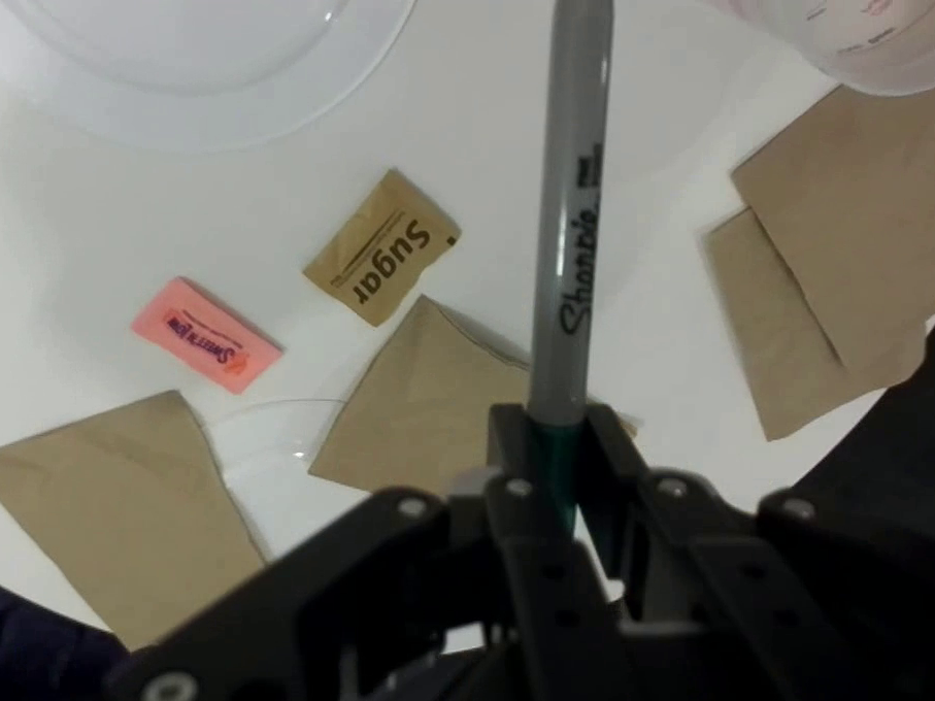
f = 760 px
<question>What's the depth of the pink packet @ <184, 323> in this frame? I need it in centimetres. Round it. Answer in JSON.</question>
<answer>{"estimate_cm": 35}</answer>
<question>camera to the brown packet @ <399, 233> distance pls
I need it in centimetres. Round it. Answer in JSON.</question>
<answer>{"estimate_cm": 35}</answer>
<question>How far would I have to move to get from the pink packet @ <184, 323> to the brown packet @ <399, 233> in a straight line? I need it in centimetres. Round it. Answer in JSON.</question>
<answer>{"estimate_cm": 11}</answer>
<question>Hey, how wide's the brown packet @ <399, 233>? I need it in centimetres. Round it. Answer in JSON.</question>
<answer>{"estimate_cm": 4}</answer>
